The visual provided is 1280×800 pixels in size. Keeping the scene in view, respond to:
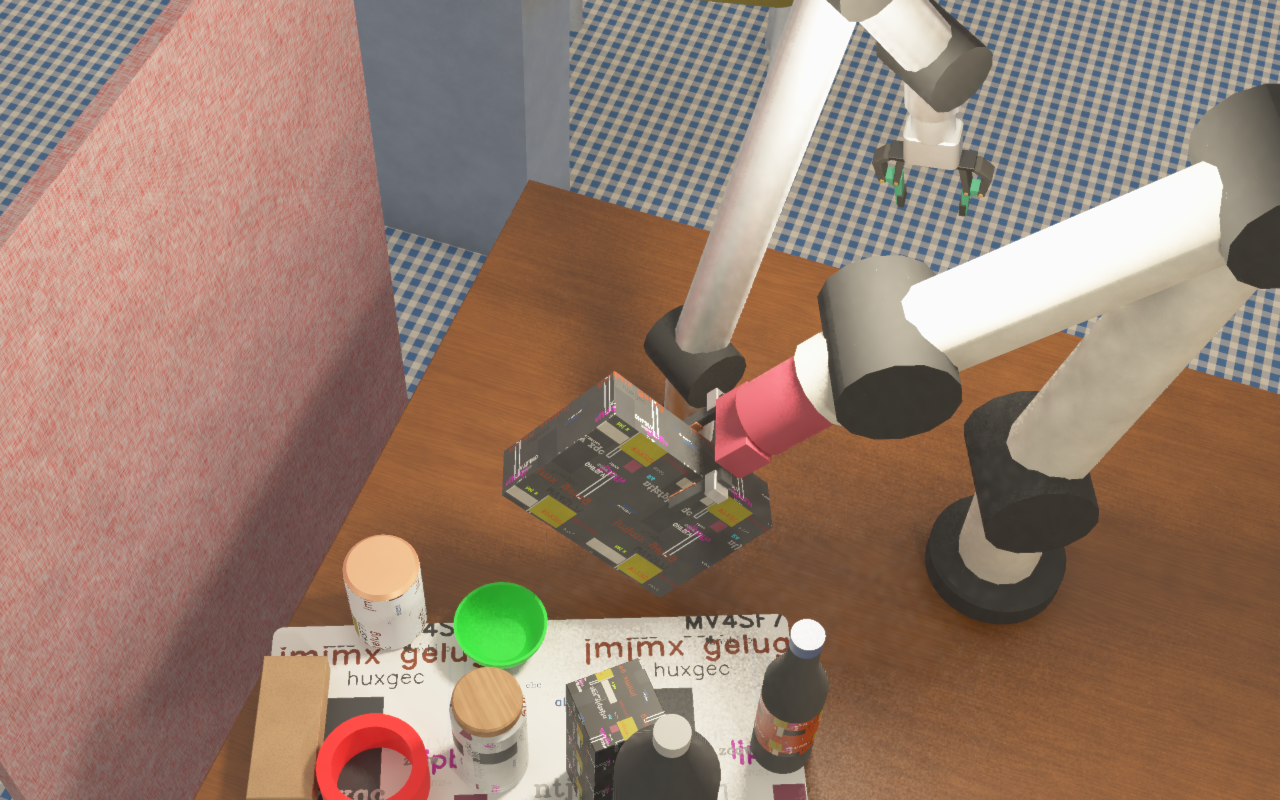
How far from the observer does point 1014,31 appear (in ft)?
10.603

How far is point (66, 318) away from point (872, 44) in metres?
2.022

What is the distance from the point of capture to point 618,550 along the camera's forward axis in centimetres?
161.5

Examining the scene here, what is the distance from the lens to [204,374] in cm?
185.3

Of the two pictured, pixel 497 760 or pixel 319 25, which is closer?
pixel 497 760

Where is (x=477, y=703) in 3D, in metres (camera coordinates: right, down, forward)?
(-0.146, 0.273, 1.497)

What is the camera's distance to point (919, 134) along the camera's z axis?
5.300 ft

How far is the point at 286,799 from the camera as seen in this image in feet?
5.100

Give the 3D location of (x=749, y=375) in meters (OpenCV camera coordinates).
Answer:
(0.125, -0.028, 1.899)

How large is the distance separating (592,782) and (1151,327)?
625 millimetres

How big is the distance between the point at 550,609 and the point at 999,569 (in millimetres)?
460

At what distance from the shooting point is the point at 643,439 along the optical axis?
4.953ft

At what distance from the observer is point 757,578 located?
1.744 m

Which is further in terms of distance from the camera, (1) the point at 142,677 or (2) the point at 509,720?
(1) the point at 142,677

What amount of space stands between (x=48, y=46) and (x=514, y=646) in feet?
6.442

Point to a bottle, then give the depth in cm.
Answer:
(791, 702), 149.8 cm

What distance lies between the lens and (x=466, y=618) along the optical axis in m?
1.682

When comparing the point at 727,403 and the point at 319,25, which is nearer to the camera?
the point at 727,403
